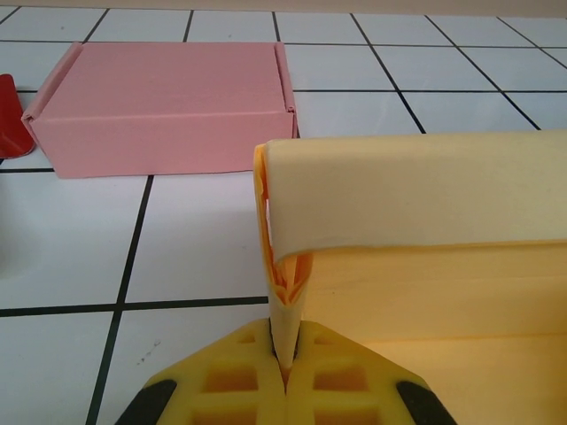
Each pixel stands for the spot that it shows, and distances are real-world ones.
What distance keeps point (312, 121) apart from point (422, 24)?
0.271 metres

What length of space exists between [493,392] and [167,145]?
0.673 feet

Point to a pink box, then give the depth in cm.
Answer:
(164, 98), 21.0 cm

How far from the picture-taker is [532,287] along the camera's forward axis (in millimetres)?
137

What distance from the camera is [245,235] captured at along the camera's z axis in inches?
7.71

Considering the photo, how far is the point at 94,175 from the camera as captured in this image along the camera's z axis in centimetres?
22.0

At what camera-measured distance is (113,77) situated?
225 mm

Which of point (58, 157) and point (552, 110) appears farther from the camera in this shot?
point (552, 110)

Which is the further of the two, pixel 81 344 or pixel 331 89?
pixel 331 89

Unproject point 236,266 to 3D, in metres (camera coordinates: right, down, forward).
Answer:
(-0.023, 0.027, 0.182)

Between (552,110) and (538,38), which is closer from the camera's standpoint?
(552,110)

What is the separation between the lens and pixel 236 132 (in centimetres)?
20.9

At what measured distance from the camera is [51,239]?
188 mm

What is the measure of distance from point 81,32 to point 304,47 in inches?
9.39

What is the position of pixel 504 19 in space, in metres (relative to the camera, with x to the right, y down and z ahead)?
(0.294, -0.257, 0.458)

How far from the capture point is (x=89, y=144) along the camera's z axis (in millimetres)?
204

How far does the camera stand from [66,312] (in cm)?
16.0

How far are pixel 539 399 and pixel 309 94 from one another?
0.256 m
